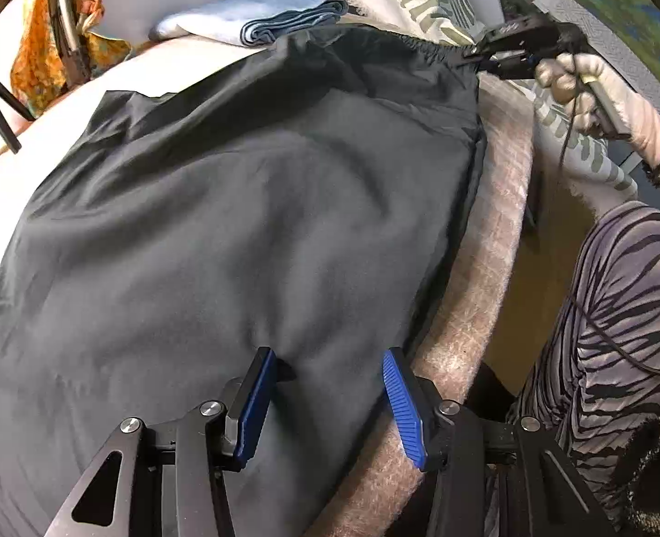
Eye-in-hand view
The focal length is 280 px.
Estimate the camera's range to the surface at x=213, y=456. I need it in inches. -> 2.2
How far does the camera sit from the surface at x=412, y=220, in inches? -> 6.1
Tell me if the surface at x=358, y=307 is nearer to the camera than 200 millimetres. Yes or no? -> Yes
